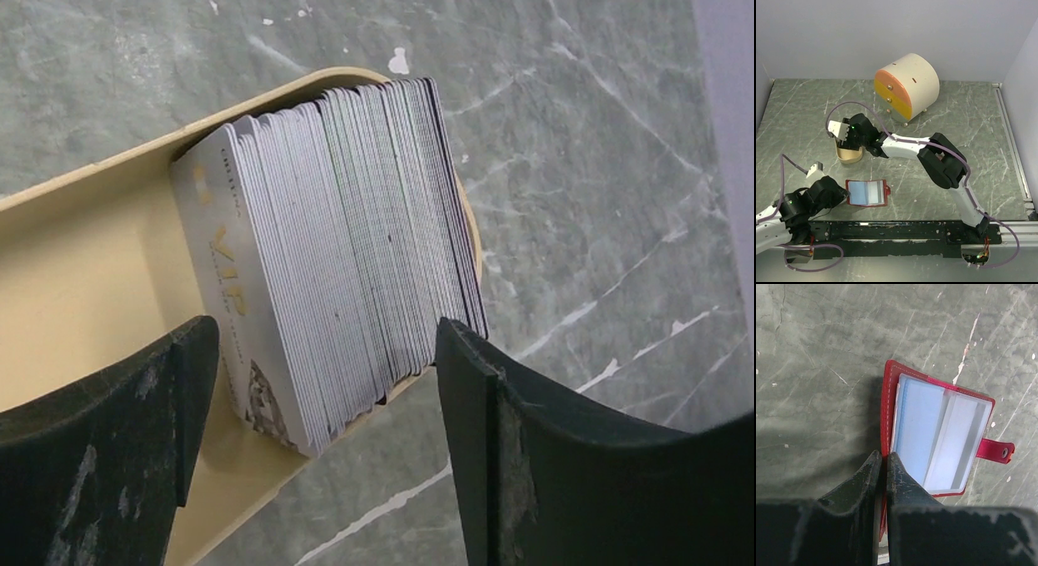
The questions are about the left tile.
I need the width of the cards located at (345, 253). approximately 8.9 centimetres
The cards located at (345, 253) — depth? approximately 15.1 centimetres
